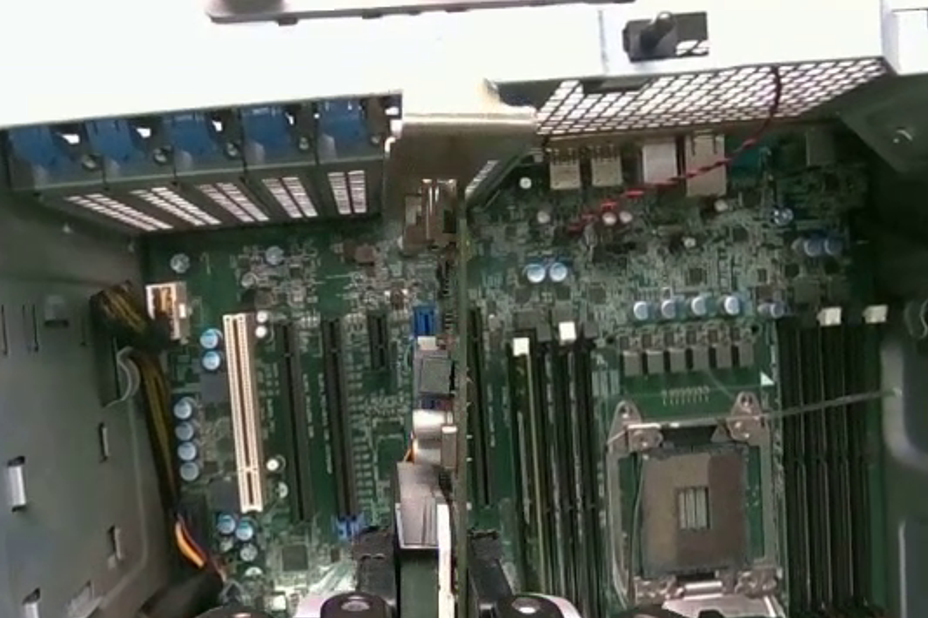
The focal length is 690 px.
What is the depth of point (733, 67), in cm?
15.7
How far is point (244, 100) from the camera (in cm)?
15.3
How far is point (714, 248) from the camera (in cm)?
30.6
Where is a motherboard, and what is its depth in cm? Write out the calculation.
Location: (659, 349)
Opposite edges: (176, 431), (876, 408)
Apparent size = sqrt((876 - 176)^2 + (431 - 408)^2) = 700 px
True size ≈ 31.5 cm
Depth = focal length * true size / apparent size = 690 * 31.5 / 700 = 31.1 cm
